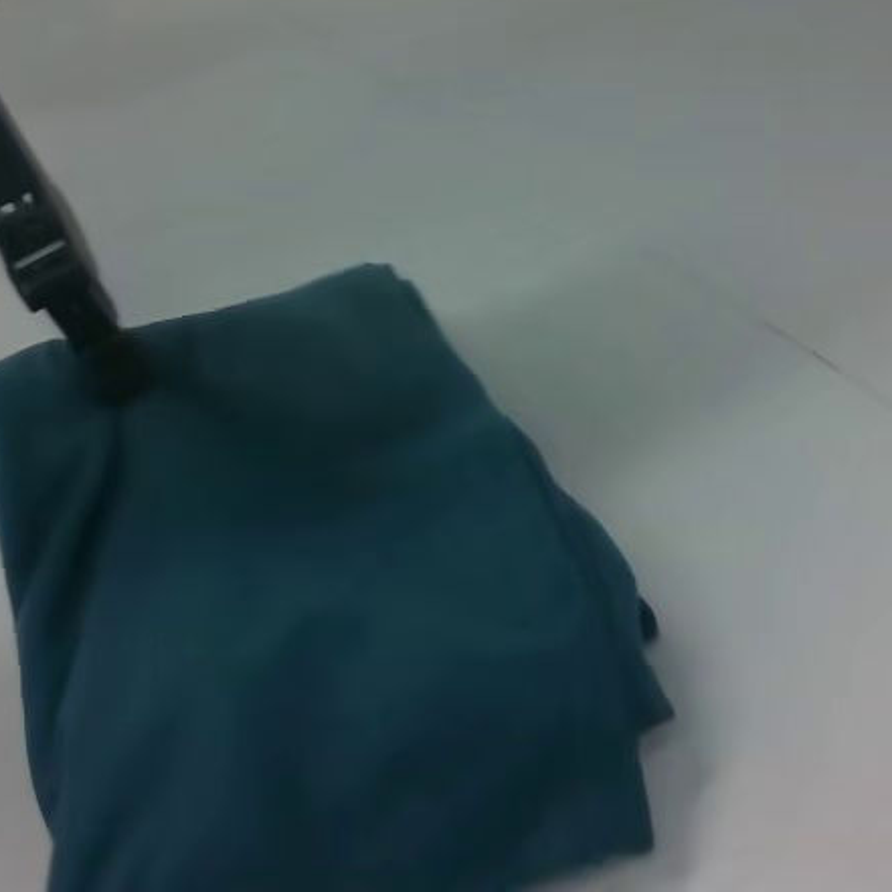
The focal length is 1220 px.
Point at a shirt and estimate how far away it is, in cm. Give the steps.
Position in the image: (318, 609)
Opposite edges: (18, 650), (616, 548)
Size in the image = √((616 - 18)² + (650 - 548)²) = 607 px
True size ≈ 21.5 cm
Depth = focal length × true size / size in the image = 1220 × 21.5 / 607 = 43.2 cm
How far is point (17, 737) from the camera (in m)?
0.425
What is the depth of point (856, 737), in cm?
41.5
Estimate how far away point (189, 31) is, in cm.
78.3
